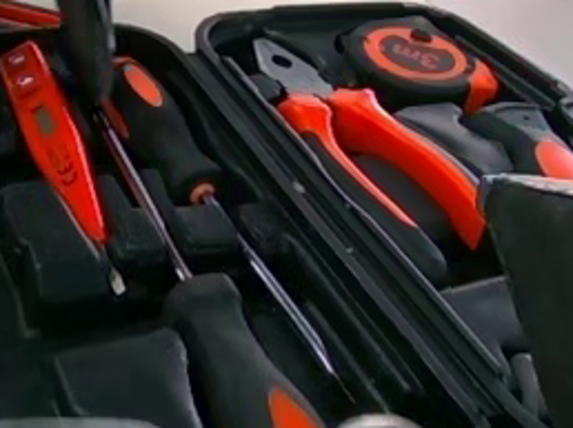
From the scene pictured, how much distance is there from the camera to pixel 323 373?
244mm

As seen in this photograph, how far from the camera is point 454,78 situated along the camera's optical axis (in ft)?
1.234

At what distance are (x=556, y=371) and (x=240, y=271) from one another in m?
0.182

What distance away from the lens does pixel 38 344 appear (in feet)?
0.776

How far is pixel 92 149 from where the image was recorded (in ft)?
0.987

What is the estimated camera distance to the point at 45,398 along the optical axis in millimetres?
220

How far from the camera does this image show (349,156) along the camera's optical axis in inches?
13.19

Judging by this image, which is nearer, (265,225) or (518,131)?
(265,225)

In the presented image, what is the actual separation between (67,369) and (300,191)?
0.333 ft

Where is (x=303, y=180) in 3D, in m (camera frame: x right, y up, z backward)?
(0.004, 0.012, -0.291)

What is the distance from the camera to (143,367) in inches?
8.75

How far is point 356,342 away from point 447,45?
0.192 m

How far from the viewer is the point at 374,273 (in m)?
0.265

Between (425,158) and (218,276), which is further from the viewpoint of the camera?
(425,158)

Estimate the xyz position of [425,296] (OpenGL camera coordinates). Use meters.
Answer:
(0.038, -0.022, -0.257)

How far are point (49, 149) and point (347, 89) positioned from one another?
0.407 ft

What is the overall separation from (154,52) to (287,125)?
7.0cm

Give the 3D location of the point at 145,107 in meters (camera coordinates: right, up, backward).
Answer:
(-0.051, 0.039, -0.313)

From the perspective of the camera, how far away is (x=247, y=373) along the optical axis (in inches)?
8.75

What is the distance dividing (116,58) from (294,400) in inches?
6.78
